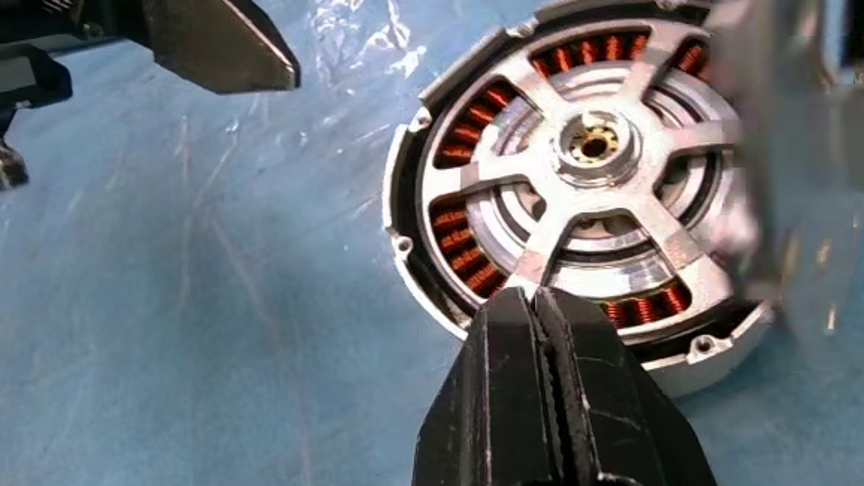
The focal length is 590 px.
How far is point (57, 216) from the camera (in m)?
0.268
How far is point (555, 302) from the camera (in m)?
0.091
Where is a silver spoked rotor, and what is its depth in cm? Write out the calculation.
Position in the image: (598, 199)
Edge pixels: (388, 232), (742, 176)
Size in pixels = √((742 - 388)² + (232 - 176)²) = 358 px
True size ≈ 7.4 cm
Depth = focal length × true size / size in pixels = 590 × 7.4 / 358 = 12.2 cm
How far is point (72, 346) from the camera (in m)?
0.206
